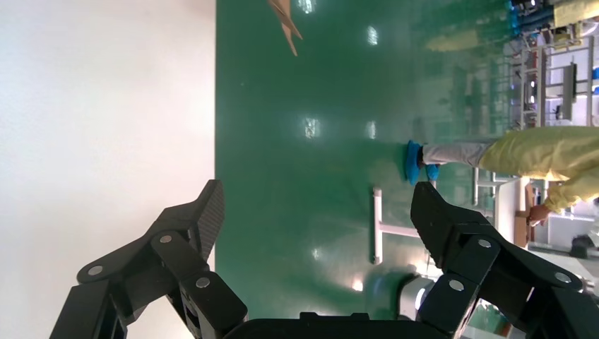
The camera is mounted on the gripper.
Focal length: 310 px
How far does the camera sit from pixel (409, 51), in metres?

approx. 2.244 m

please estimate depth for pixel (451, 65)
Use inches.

approx. 112.0 in

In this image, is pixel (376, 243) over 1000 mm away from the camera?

yes

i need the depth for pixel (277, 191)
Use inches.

approx. 55.9 in

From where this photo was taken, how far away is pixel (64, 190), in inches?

approx. 25.6 in

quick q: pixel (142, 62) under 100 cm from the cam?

yes

